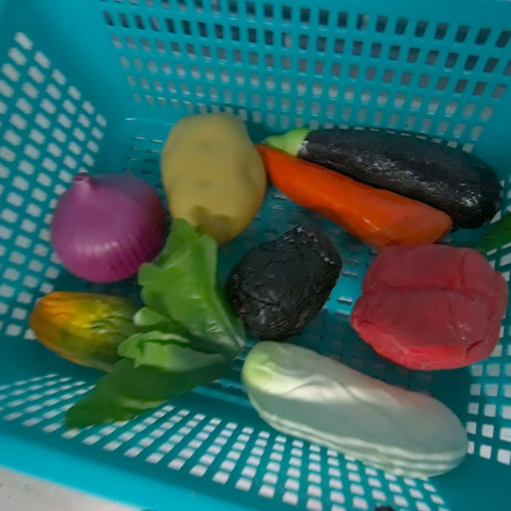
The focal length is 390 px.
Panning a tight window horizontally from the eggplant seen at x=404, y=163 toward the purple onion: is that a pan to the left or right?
left
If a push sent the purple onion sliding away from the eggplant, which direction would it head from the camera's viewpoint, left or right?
left
